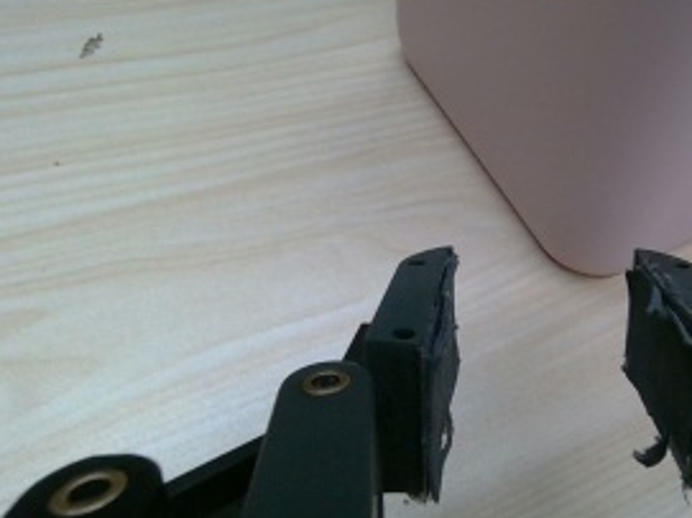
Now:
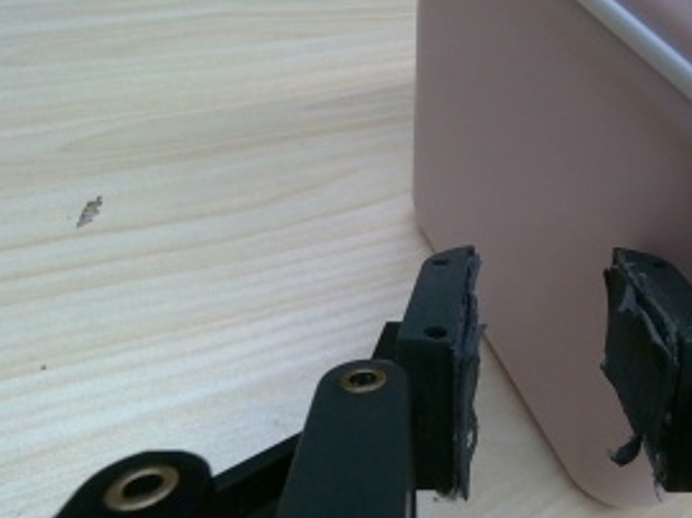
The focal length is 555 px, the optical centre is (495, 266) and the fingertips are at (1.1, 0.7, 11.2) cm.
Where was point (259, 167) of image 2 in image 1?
[251, 13]
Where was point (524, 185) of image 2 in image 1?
out of view
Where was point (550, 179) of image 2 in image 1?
out of view
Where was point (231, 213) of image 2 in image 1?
[225, 49]
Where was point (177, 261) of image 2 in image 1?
[176, 86]
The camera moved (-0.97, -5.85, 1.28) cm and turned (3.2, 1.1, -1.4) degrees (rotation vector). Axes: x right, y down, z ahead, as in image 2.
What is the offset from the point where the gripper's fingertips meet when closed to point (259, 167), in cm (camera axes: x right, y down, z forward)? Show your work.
In image 1: (251, 13)
Lens distortion: small
Without the rotation = (251, 13) rotated by (-3.2, -1.1, 1.4) degrees = (250, 42)
Shift in y = 42 - 167 = -125 px
Pixels from centre = 42 - 266 = -224 px
Depth = (focal length * move down - pixels from centre * move ahead) / shift = (555 * (-5.85) - (-224) * 1.28) / (-125) = (-3246.75 - (-286.72)) / (-125) = -2960.03 / (-125) = 23.7 cm
Right of the camera = (x - centre x) * depth / focal length = (259 - 495) * 23.7 / 555 = -10.1 cm
Down from the camera = (y - centre y) * depth / focal length = (167 - 266) * 23.7 / 555 = -4.2 cm
From the fingertips = (right, down, depth) - fingertips = (-10.1, -4.2, 23.7) - (1.1, 0.7, 11.2) = (-11.2, -4.9, 12.5) cm
Is that point where the fingertips would close? no
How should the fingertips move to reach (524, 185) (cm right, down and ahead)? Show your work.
In image 1: out of view, so can't triangulate
Depth: about 14.4 cm
Right of the camera = (x - centre x) * depth / focal length = (524 - 495) * 14.4 / 555 = 0.8 cm
Down from the camera = (y - centre y) * depth / focal length = (185 - 266) * 14.4 / 555 = -2.1 cm
From the fingertips = (right, down, depth) - fingertips = (0.8, -2.1, 14.4) - (1.1, 0.7, 11.2) = (-0.3, -2.8, 3.2) cm
Is that point where the fingertips would close? no
